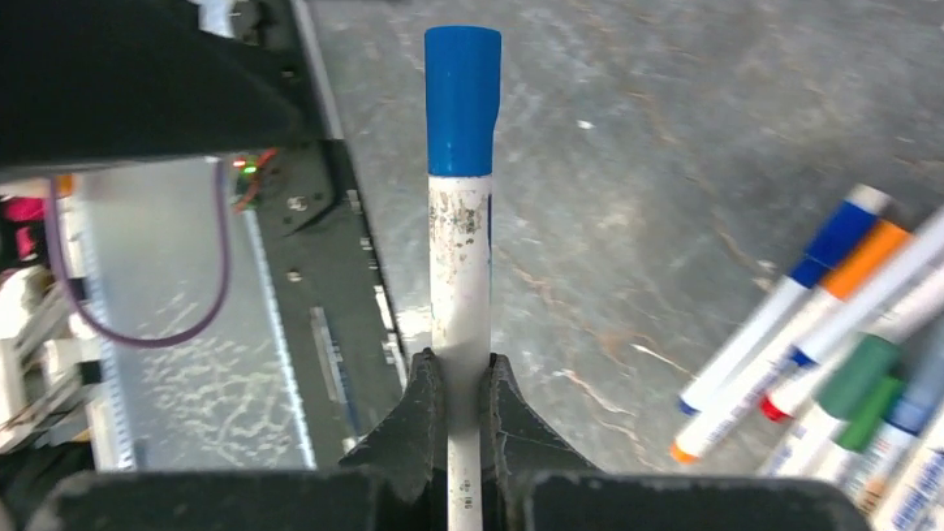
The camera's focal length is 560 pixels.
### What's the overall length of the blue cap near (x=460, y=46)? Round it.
3 cm end to end.

